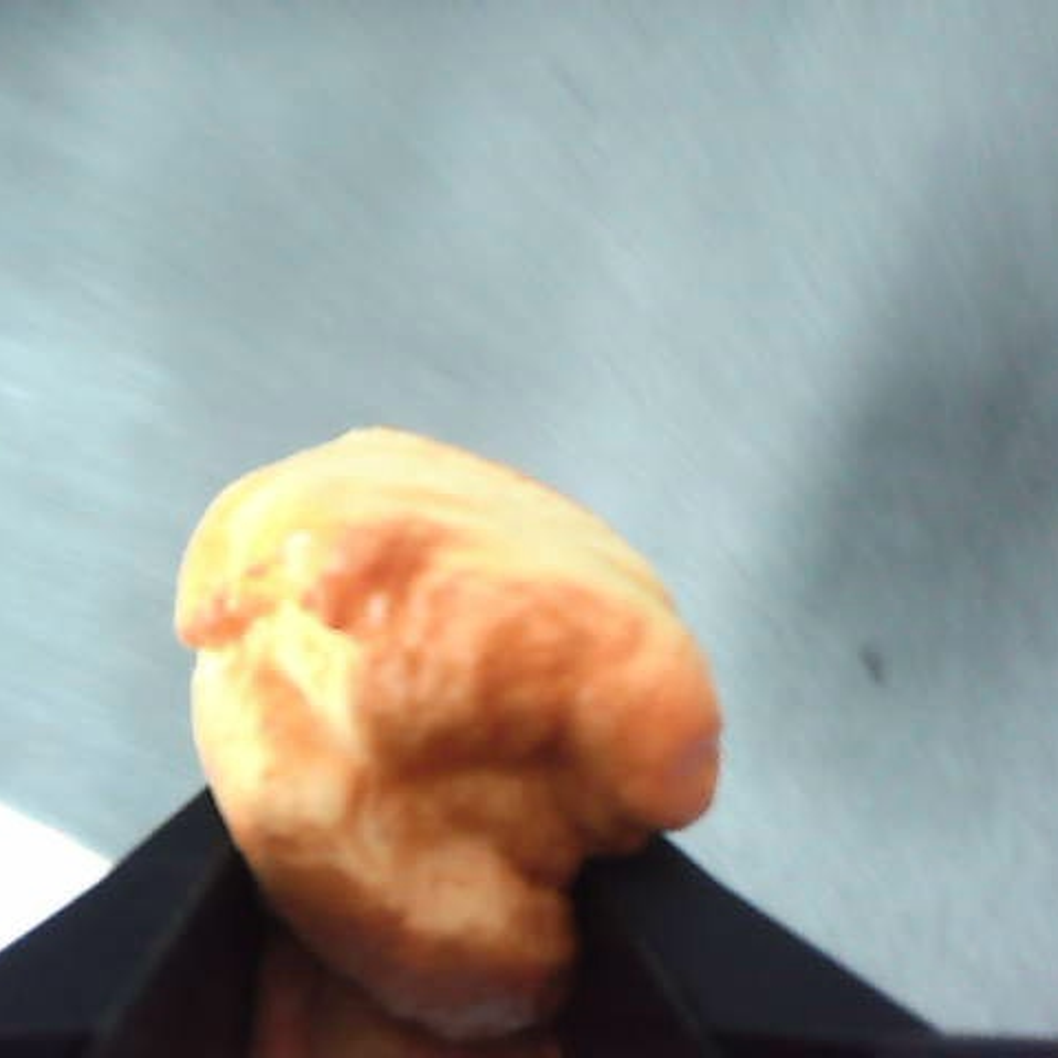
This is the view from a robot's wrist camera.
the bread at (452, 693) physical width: 4.8 cm
